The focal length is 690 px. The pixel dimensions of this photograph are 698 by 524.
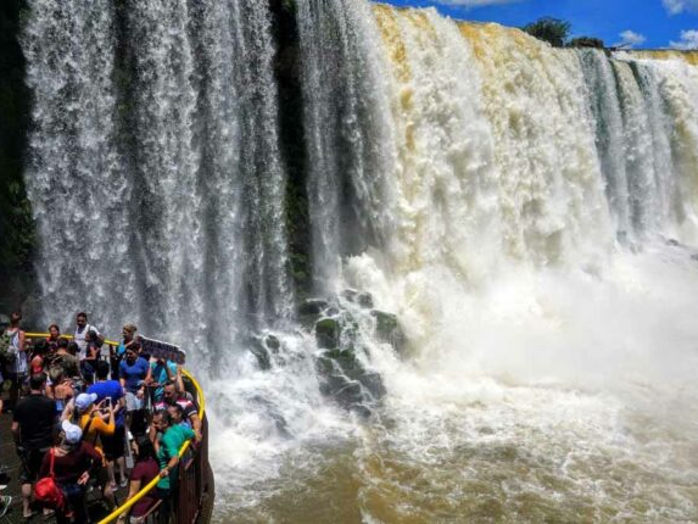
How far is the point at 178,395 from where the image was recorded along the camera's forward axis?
7.42 metres

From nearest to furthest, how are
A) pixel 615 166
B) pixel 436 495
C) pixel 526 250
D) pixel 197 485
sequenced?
pixel 197 485 → pixel 436 495 → pixel 526 250 → pixel 615 166

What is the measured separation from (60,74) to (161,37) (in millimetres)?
2042

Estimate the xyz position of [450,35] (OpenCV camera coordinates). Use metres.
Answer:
(2.75, -6.14, 18.65)

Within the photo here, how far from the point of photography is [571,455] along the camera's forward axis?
1176cm

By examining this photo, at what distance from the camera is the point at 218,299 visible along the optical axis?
14151mm

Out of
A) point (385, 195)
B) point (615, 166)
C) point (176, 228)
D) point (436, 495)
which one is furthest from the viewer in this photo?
point (615, 166)

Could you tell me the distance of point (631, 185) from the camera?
91.6 ft

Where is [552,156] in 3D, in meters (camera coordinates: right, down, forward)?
(6.54, -3.39, 21.98)

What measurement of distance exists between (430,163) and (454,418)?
7209 mm

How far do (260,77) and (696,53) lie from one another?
87.7 ft

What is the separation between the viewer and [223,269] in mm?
14196

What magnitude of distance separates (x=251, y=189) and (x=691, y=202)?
23502 millimetres

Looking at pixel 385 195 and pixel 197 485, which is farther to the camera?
pixel 385 195

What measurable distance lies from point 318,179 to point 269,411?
18.6 feet

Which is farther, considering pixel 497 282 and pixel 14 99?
pixel 497 282

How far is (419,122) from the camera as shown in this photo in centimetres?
1758

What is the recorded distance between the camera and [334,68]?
51.6 feet

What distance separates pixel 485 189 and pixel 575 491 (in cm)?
1055

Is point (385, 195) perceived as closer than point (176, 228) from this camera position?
No

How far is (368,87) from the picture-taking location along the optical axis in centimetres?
1624

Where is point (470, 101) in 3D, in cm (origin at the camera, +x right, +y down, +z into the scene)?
(334, -440, 1883)

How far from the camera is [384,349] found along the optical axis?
1515 cm
